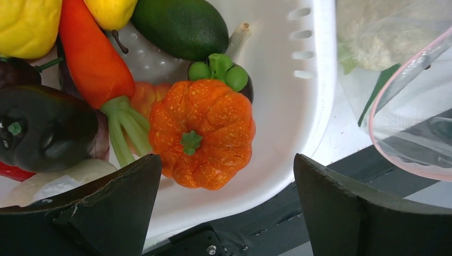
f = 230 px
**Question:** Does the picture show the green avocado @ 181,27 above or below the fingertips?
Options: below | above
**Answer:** above

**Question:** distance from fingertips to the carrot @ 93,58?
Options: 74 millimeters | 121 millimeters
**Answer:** 121 millimeters

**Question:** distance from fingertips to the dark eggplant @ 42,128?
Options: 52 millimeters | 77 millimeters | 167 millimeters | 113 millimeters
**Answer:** 113 millimeters

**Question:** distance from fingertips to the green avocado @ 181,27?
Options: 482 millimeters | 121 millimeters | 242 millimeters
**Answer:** 121 millimeters

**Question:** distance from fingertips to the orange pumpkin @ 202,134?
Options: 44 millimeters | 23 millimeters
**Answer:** 23 millimeters

